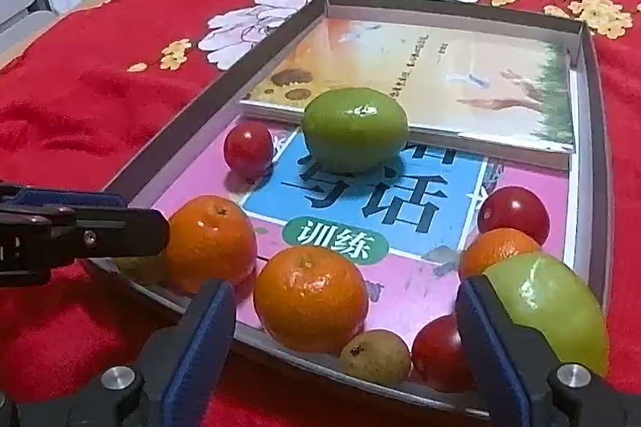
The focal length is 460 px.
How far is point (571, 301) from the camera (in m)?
0.112
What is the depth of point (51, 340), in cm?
17.7
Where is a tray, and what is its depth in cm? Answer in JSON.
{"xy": [594, 165], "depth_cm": 21.2}
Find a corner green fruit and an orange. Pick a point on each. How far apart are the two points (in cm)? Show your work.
Corner green fruit: at (553, 308), depth ≈ 11.1 cm
Orange: at (310, 298), depth ≈ 15.3 cm
Offset in the image plane ≈ 6.8 cm
Depth offset = 15.3 − 11.1 = 4.2 cm
Distance = √(offset in the image plane² + depth offset²) = √(6.8² + 4.2²) = 8.0 cm
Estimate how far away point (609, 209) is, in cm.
17.1
